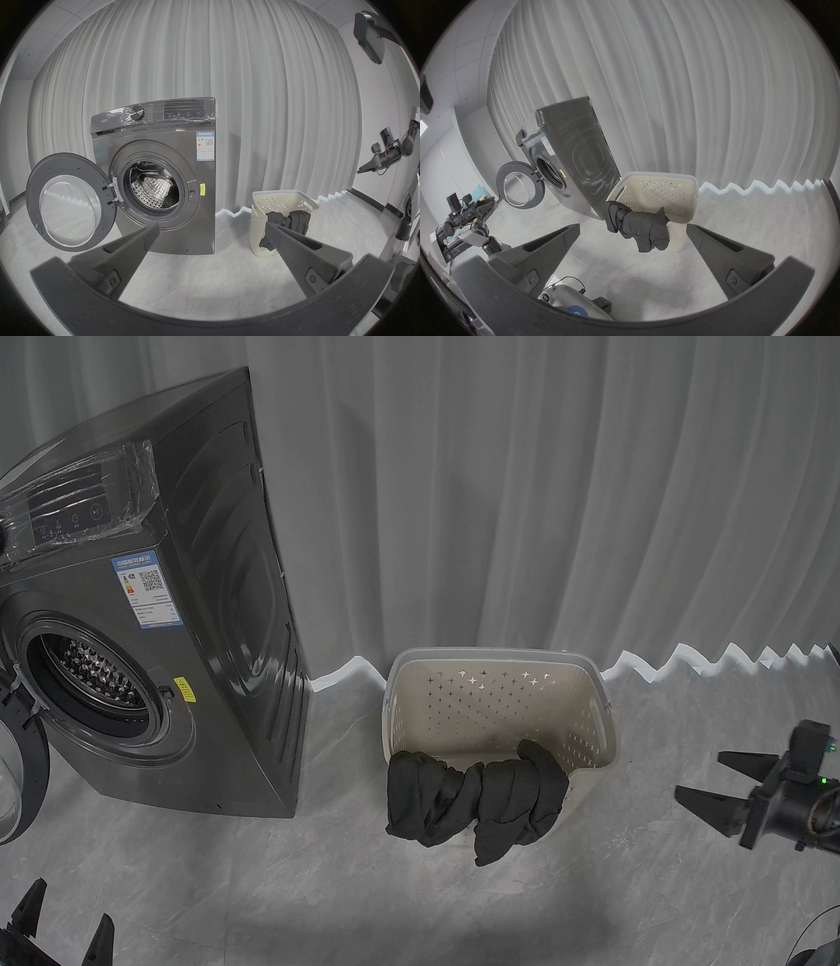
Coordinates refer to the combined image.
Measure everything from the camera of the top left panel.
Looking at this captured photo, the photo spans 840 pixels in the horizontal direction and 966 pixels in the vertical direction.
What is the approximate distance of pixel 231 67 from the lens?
27.27 inches

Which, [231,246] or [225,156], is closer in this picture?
[231,246]

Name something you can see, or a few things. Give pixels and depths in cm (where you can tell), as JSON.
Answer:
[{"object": "door", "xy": [69, 201]}, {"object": "drum", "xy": [153, 187], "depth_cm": 76.3}]

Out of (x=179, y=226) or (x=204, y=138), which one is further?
(x=179, y=226)

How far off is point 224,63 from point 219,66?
61 mm

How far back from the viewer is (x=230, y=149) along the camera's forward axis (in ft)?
2.95

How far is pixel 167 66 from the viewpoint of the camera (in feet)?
2.27

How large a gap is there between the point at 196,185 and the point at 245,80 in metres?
0.82

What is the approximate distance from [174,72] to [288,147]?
1148 millimetres

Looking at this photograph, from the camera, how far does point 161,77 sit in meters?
0.69

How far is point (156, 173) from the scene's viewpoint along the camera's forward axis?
2.488 feet

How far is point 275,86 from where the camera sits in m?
0.70

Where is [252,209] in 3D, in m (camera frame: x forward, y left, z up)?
(0.625, -0.253, -0.251)

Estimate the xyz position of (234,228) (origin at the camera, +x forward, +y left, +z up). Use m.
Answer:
(0.849, -0.197, -0.495)

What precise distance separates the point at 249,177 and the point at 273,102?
64.9 centimetres

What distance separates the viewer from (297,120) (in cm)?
78.9

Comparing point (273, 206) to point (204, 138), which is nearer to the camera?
point (204, 138)

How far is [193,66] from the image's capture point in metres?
0.69
